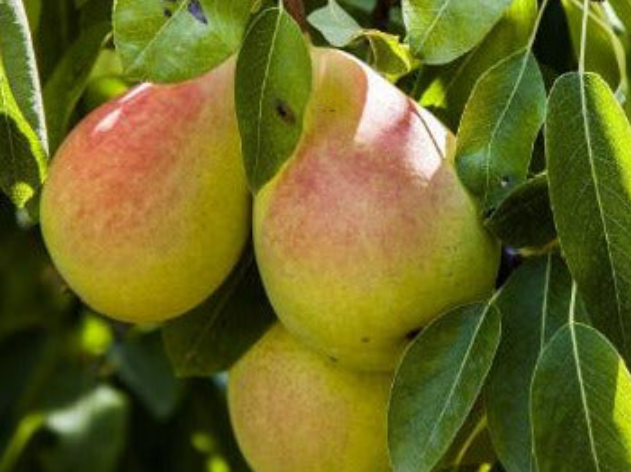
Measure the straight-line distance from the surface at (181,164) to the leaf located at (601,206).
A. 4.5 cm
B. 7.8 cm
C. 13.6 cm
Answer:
C
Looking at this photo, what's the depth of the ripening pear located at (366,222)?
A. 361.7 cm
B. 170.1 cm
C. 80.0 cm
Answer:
C
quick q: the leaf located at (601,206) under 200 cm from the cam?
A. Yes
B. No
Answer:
A
